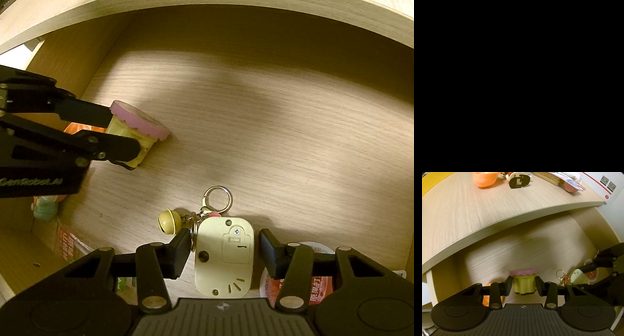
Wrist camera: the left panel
What's the distance between point (118, 82) and point (242, 281) in centimetres? Roughly is fine. Just the number.
22

In the actual world, point (233, 154) is how far from the cream keychain gadget at (224, 256) in centimetres? Roughly is fine. Just the number.
7

Please report the distance between the lens and the cream keychain gadget at (224, 256). (in centimetres) Roughly is fine. Just the number.
12

How far is point (215, 224) from point (352, 208) in centimetres? Roughly is fine. Just the number.
9

how far away is point (184, 179) from point (242, 234)
(in centimetres) Roughly is fine. Just the number.
7

depth from camera for point (242, 281)
(in centimetres) Roughly is fine. Just the number.
12

Are the camera and point (233, 154) separated by more than 40cm? Yes or no?
No.

Find how much deeper point (118, 82) is than point (184, 179) in this image. (in centimetres) Roughly is fine. Just the number.
5

